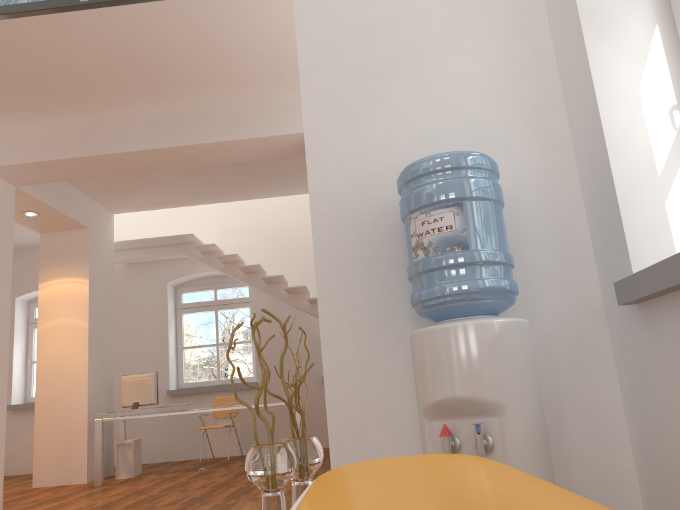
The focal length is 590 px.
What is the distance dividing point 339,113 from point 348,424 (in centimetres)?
130

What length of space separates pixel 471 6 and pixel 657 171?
112 cm

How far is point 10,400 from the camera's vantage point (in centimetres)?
882

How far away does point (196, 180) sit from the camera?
7.17 metres

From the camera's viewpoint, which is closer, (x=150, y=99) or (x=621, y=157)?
(x=621, y=157)

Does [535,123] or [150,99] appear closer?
[535,123]

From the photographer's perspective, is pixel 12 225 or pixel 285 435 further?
pixel 285 435

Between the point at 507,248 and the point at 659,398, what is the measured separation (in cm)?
69

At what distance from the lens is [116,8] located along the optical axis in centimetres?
401

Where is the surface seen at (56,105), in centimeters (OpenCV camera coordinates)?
(-249, -131, 517)

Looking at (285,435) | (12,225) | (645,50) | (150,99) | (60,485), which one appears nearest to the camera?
(645,50)

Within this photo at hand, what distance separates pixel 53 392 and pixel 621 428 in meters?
6.49

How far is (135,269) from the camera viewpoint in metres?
9.16

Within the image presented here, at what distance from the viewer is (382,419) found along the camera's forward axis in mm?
2263

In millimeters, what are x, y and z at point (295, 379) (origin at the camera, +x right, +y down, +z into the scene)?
(-191, 539, 2552)

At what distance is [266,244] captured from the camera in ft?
29.9

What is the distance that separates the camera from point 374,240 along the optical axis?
2425mm

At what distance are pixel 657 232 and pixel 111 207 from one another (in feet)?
23.3

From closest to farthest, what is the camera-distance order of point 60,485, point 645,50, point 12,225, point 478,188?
point 478,188, point 645,50, point 12,225, point 60,485

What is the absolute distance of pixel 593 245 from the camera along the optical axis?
92.5 inches

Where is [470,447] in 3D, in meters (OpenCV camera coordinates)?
(0.41, 0.60, 1.85)

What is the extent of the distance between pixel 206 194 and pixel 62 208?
1.75 metres

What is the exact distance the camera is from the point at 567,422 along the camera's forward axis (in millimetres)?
2217
